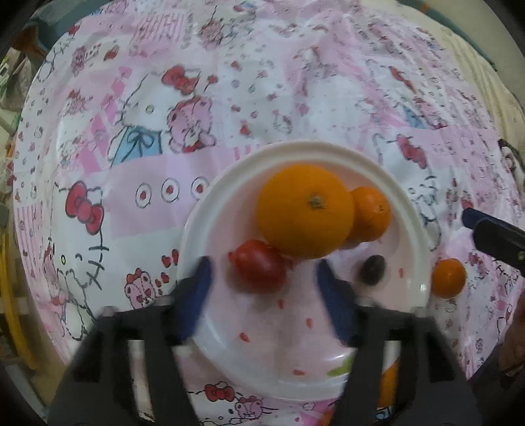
If the smaller orange located at (372, 219)'s image x-coordinate (increasing rightward) were mistakenly reported using the tomato located at (261, 266)'s, would the value be too small or too large? too small
Is this statement true or false: the smaller orange located at (372, 219) is not to the left of the tomato located at (261, 266)? true
Looking at this photo's reflection in a mirror, which side of the picture is the Hello Kitty cloth located at (152, 95) on, left or right? right
